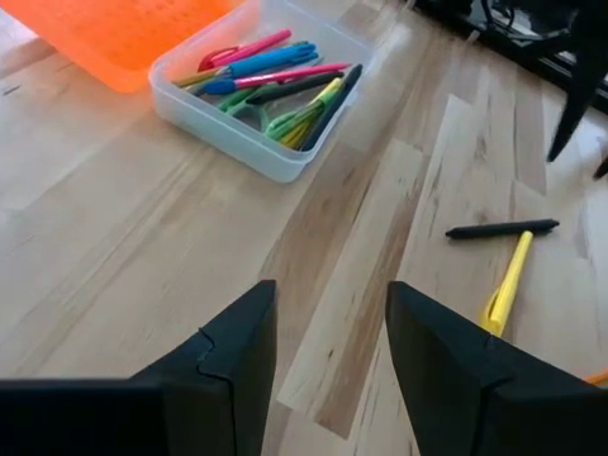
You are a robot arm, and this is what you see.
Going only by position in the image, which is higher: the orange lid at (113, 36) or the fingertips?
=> The orange lid at (113, 36).
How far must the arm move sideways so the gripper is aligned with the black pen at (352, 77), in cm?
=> 3.7 centimetres right.
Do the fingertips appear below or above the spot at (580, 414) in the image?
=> Above.
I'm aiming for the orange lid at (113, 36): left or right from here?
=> Left.
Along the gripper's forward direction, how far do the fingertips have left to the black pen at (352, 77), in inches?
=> 12.2 inches.
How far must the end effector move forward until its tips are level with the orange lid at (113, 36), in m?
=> 0.270 metres.
